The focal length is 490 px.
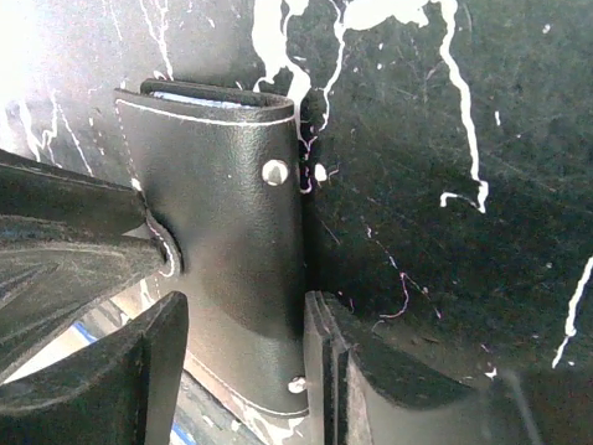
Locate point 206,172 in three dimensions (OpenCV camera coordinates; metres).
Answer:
(-0.025, -0.013, 0.133)

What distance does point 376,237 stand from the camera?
0.13m

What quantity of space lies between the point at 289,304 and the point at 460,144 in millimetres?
68

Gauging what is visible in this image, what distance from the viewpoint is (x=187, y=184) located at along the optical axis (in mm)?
141

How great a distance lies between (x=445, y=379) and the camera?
0.265 ft

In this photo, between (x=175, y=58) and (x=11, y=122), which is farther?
(x=11, y=122)

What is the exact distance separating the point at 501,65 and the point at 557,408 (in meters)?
0.07

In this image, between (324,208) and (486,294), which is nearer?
(486,294)

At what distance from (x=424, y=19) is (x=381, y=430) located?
0.08m

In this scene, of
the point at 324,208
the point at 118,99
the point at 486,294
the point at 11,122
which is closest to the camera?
the point at 486,294

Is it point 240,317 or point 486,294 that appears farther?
point 240,317

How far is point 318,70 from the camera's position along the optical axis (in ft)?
0.39

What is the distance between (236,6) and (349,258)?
73 mm

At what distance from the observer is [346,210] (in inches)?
5.13

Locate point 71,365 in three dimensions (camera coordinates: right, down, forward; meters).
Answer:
(-0.042, 0.026, 0.087)

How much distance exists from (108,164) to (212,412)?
5.38 inches

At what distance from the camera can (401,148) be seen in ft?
0.37

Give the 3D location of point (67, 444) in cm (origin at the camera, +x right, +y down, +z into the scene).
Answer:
(-2.9, 2.9, 6.0)

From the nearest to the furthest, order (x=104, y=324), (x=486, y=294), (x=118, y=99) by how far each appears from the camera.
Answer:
(x=486, y=294), (x=118, y=99), (x=104, y=324)

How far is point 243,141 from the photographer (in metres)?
0.12

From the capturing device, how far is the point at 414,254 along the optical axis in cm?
12.2

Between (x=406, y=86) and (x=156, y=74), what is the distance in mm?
90

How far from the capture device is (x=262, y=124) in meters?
0.12
